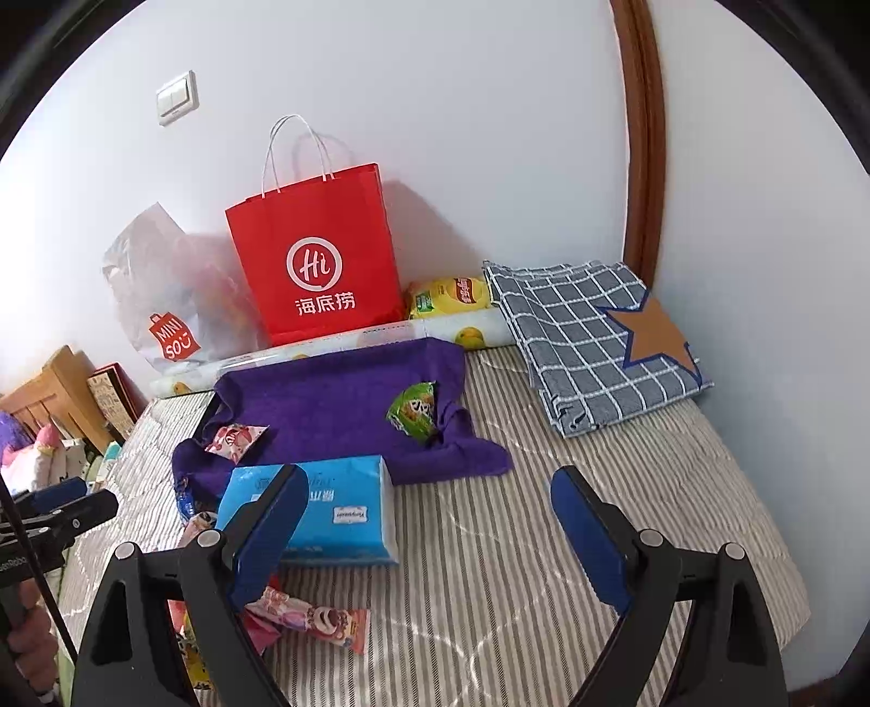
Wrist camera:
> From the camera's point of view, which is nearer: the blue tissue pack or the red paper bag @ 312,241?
The blue tissue pack.
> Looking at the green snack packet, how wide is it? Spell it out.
Five centimetres.
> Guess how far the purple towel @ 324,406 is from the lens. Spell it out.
Forty-two centimetres.
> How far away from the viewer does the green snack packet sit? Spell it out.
Thirty-two centimetres.
